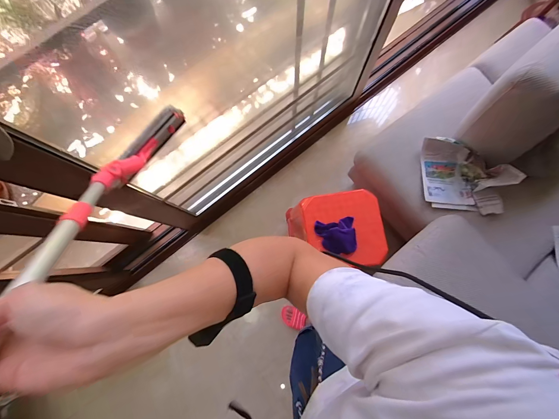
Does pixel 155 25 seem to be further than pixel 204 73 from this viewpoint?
No

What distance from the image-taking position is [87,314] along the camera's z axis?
18.9 cm

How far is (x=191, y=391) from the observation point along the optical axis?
1.319 m

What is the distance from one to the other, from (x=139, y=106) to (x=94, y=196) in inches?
40.18

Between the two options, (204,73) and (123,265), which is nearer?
(123,265)

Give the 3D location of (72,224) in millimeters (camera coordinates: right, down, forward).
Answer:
(-250, 18, 314)

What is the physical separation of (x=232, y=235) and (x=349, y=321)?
3.643 feet

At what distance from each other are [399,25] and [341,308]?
8.913 feet

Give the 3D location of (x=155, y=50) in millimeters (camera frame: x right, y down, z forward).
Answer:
(-632, -812, 1319)

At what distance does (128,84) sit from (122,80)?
2.9cm

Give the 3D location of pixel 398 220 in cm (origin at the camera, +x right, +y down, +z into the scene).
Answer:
(50.5, 4.6, 109.3)

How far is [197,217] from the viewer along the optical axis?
4.136 ft

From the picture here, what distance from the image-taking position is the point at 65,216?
31.5 cm

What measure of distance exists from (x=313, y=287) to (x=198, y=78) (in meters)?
1.669

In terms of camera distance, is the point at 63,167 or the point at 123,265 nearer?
the point at 63,167

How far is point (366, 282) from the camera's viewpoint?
269mm

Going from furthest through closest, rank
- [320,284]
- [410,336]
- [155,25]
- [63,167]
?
[155,25] > [63,167] > [320,284] > [410,336]

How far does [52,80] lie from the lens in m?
1.154

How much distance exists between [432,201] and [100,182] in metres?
0.975

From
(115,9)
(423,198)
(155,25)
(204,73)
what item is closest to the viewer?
(423,198)

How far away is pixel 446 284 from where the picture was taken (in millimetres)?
813

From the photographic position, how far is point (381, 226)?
88.7cm

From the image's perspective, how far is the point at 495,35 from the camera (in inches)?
63.75
